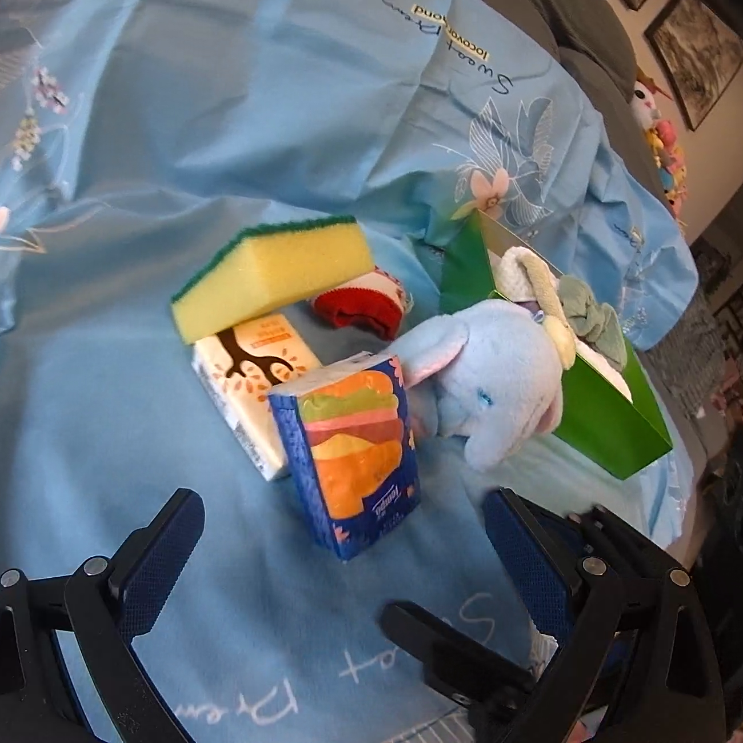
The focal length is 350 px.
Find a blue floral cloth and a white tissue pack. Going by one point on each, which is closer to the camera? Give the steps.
Blue floral cloth: at (62, 400), depth ≈ 12.8 cm
White tissue pack: at (251, 389), depth ≈ 15.2 cm
Compare the depths: 12.8 < 15.2
Closer: blue floral cloth
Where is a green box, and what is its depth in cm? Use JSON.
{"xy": [611, 412], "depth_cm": 23.0}
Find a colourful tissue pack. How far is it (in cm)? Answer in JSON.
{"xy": [354, 451], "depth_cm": 12.6}
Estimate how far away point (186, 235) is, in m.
0.208
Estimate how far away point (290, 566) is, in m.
0.135
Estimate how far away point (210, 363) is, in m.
0.152
